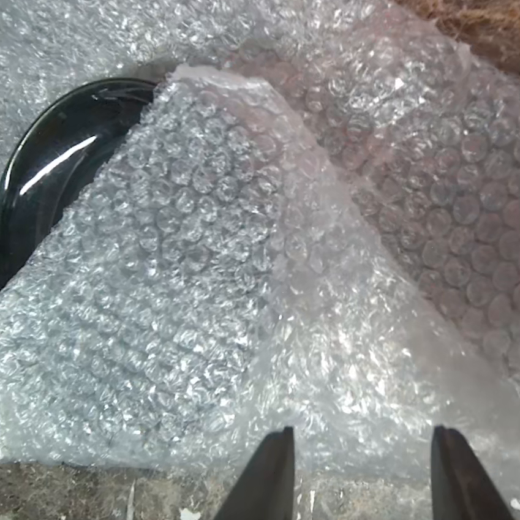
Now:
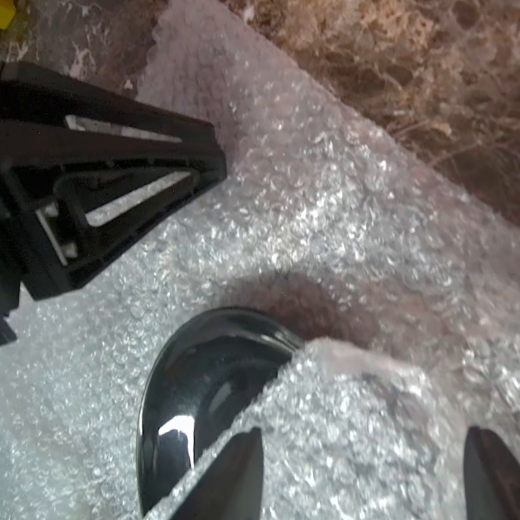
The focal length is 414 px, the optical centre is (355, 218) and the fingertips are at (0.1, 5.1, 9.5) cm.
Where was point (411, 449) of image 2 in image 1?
[260, 149]
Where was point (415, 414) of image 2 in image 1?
[264, 120]
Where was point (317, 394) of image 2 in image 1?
[178, 121]
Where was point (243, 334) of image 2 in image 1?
[108, 95]
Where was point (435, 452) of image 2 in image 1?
[281, 148]
